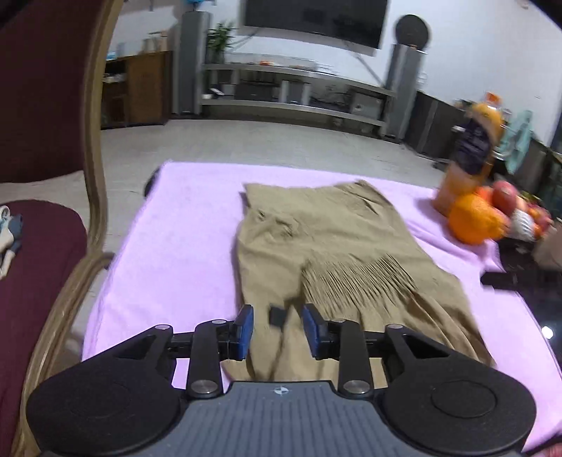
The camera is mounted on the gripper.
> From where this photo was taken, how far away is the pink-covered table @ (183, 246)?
12.6 in
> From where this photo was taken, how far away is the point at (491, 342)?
10.3 in
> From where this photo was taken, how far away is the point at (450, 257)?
15.1 in
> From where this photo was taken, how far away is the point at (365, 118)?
77.6 in
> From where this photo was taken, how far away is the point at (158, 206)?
14.7 in
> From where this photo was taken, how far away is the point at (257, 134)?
69.2 in
